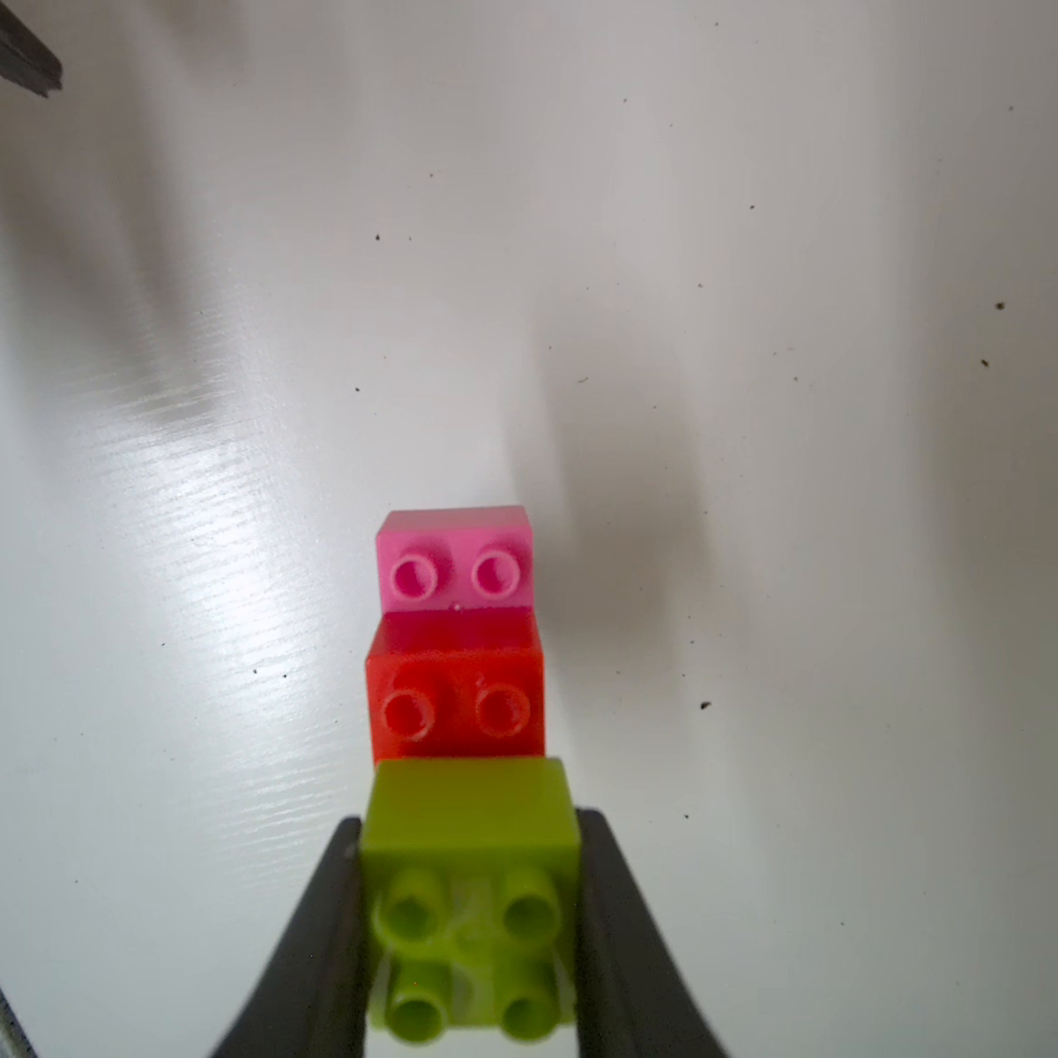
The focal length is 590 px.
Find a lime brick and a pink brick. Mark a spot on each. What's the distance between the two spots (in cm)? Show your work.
Lime brick: at (473, 839), depth ~ 7.9 cm
Pink brick: at (456, 560), depth ~ 11.2 cm
Difference in the image plane ~ 3.3 cm
Depth difference = 11.2 - 7.9 = 3.3 cm
Total distance = sqrt(difference in the image plane**2 + depth difference**2) = sqrt(3.3**2 + 3.3**2) = 4.7 cm
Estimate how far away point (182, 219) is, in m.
0.190
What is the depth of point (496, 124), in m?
0.184
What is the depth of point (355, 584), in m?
0.219
